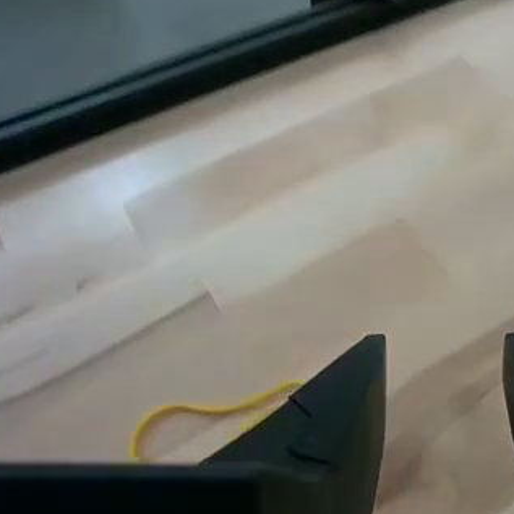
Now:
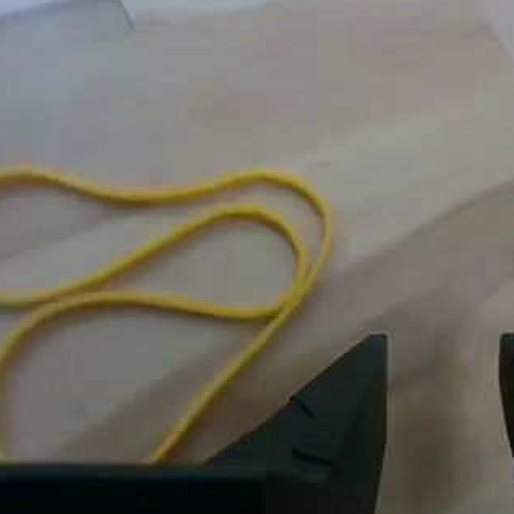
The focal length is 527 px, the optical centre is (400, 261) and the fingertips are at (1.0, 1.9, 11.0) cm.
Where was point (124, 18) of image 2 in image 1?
[214, 308]
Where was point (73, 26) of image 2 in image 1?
[192, 320]
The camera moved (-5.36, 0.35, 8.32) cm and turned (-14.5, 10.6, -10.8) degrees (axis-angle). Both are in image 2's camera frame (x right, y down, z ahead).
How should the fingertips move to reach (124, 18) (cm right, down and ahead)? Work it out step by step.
Same point in image 1: (214, 308)
Lens distortion: small
Without the rotation = (214, 308) rotated by (14.5, -10.6, 10.8) degrees = (97, 122)
Shift in y = 122 - 18 = 104 px
Pixels from centre = 122 - 261 = -139 px
Depth = (focal length · move down - pixels from centre · move ahead) / shift = (527 · 0.35 - (-139) · 8.32) / 104 = (184.45 - (-1156.48)) / 104 = 1340.93 / 104 = 12.9 cm
Right of the camera = (x - centre x) · depth / focal length = (124 - 400) · 12.9 / 527 = -6.8 cm
Down from the camera = (y - centre y) · depth / focal length = (18 - 261) · 12.9 / 527 = -5.9 cm
Offset = (right, down, depth) - fingertips = (-6.8, -5.9, 12.9) - (1.0, 1.9, 11.0) = (-7.8, -7.8, 1.9) cm
Between the fingers? no
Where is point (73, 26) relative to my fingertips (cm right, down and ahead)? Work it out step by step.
Same point in image 1: (192, 320)
Lens distortion: small
Without the rotation = (192, 320) rotated by (14.5, -10.6, 10.8) degrees = (70, 131)
Shift in y = 131 - 26 = 105 px
Pixels from centre = 131 - 261 = -130 px
Depth = (focal length · move down - pixels from centre · move ahead) / shift = (527 · 0.35 - (-130) · 8.32) / 105 = (184.45 - (-1081.6)) / 105 = 1266.05 / 105 = 12.1 cm
Right of the camera = (x - centre x) · depth / focal length = (73 - 400) · 12.1 / 527 = -7.5 cm
Down from the camera = (y - centre y) · depth / focal length = (26 - 261) · 12.1 / 527 = -5.4 cm
Offset = (right, down, depth) - fingertips = (-7.5, -5.4, 12.1) - (1.0, 1.9, 11.0) = (-8.5, -7.3, 1.1) cm
Between the fingers? no
